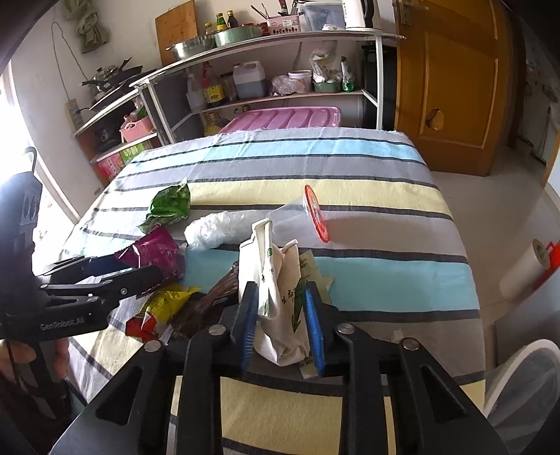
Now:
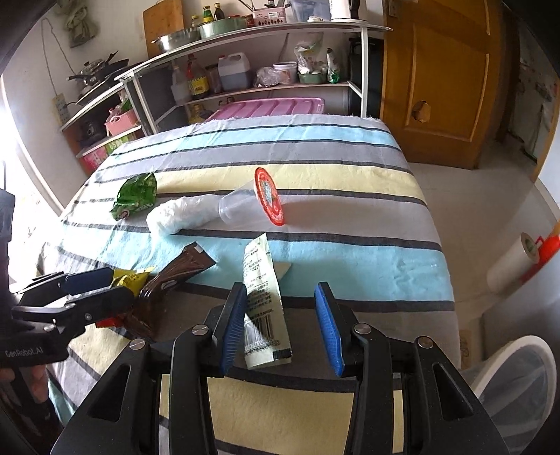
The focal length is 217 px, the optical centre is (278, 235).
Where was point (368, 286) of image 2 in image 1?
[408, 298]
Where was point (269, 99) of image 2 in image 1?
[285, 107]
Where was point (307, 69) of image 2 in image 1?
[322, 78]
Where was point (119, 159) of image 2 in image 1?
[141, 167]
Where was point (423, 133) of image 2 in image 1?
[436, 141]
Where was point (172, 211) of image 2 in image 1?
[214, 225]
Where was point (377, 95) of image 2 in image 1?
[391, 104]
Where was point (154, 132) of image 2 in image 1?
[171, 140]
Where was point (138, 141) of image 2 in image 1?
[160, 149]
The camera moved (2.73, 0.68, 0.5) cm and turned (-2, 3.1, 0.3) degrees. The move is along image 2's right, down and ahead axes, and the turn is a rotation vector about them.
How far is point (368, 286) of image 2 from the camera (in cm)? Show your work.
Match in image 1: (408, 298)
Lens distortion: too large to triangulate
Depth: about 13.0 cm
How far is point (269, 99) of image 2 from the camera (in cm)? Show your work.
Match in image 1: (285, 107)
Lens distortion: too large to triangulate
Depth: about 94.6 cm
